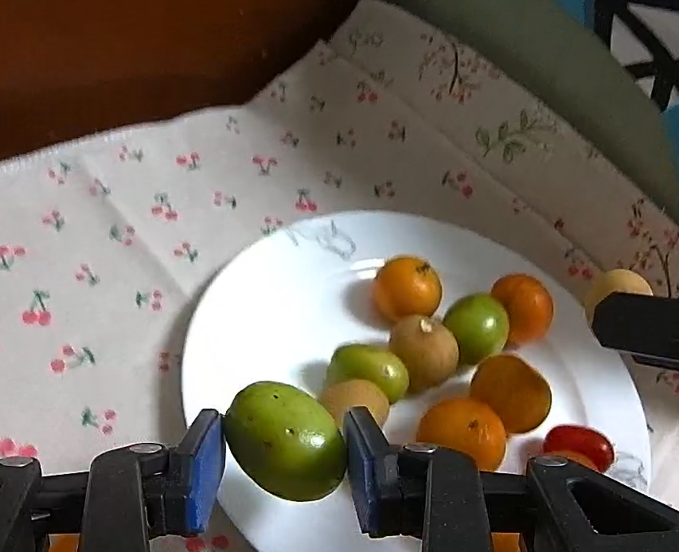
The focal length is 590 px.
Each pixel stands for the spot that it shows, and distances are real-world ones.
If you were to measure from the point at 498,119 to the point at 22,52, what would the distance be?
0.851 feet

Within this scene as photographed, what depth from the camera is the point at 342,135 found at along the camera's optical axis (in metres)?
0.35

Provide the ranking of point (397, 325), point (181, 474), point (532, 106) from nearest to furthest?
1. point (181, 474)
2. point (397, 325)
3. point (532, 106)

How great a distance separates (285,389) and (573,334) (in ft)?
0.60

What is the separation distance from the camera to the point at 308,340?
0.814 ft

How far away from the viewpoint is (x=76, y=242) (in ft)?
0.84

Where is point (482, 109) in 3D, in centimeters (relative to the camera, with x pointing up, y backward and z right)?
(9.0, -30.8, 7.9)

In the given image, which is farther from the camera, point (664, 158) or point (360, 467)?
point (664, 158)

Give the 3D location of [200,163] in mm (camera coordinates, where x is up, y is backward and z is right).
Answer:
(62, -320, -77)

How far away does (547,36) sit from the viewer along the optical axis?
28.2 centimetres

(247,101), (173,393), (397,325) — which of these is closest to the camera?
(173,393)

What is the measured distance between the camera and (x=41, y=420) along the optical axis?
19.4 centimetres

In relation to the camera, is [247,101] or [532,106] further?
[247,101]

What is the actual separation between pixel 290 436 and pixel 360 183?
0.22 meters

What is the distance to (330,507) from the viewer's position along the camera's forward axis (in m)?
0.19

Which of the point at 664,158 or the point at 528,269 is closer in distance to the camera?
the point at 664,158

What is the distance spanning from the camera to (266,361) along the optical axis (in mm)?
232

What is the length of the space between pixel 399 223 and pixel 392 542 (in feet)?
0.54

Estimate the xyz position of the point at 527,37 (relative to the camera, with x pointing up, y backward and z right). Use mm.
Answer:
(128, -292, 103)

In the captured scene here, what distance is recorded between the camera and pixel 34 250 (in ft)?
0.81

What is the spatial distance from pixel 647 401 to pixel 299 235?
0.639ft

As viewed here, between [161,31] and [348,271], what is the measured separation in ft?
0.59

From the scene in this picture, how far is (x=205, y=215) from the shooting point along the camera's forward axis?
11.55 inches
